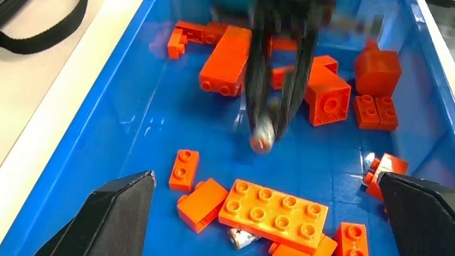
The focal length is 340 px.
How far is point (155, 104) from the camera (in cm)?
27.5
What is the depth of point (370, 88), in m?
0.276
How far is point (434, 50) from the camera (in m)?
0.240
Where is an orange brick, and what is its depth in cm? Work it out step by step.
Position in the image: (275, 216)
Edges: (226, 199), (322, 231)
Apparent size = √((322 - 226)² + (231 - 199)²) = 101 px
Actual size ≈ 5.6 cm
Distance = focal length · actual size / apparent size = 340 · 5.6 / 101 = 18.9 cm
